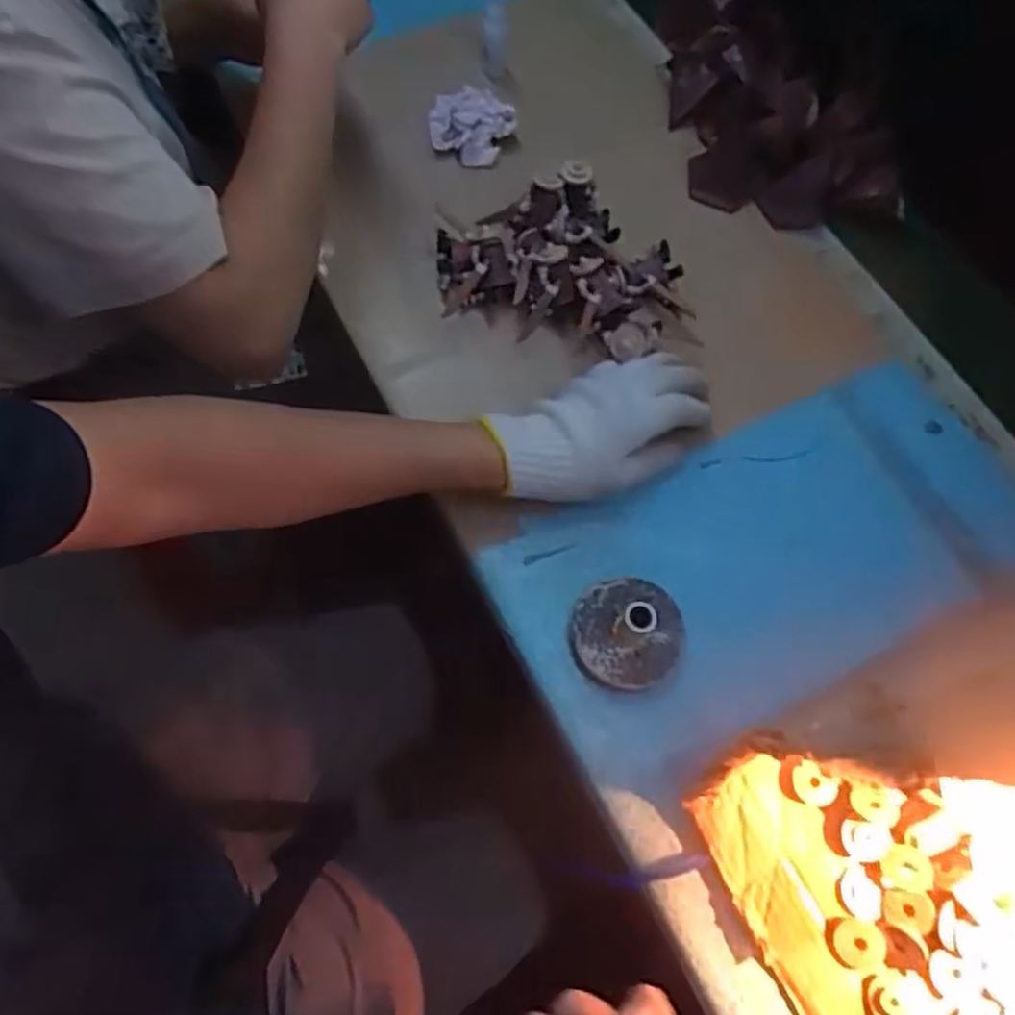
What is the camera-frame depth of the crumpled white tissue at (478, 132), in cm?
72.3
